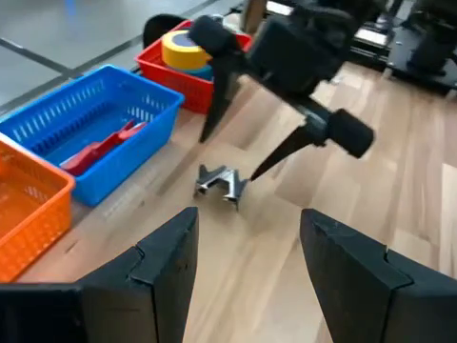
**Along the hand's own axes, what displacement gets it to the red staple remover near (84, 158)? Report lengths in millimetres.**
left: 152 millimetres, down: 36 millimetres, forward: 203 millimetres

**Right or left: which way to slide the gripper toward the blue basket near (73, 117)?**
left

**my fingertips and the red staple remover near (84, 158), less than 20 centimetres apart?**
no

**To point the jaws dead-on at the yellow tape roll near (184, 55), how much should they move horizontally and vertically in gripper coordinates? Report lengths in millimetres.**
left: 58 millimetres, up: 64 millimetres

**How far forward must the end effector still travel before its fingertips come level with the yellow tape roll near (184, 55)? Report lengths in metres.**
around 0.303 metres

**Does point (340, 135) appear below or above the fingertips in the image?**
above

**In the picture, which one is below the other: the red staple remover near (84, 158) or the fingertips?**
the fingertips

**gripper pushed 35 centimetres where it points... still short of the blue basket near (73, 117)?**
no

